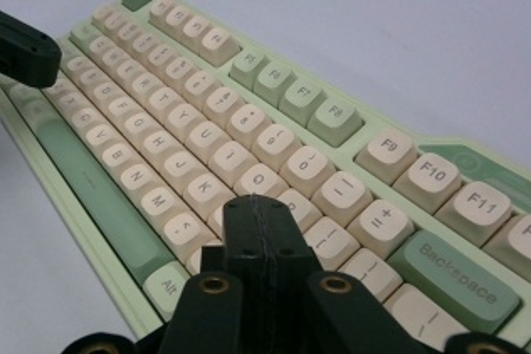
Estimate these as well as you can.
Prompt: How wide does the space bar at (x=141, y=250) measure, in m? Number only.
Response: 0.017

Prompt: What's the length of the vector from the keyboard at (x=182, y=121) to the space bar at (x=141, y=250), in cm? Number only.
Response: 7.0

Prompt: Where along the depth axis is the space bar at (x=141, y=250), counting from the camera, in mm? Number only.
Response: 150

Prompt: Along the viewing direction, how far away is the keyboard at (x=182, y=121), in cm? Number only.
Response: 18.3

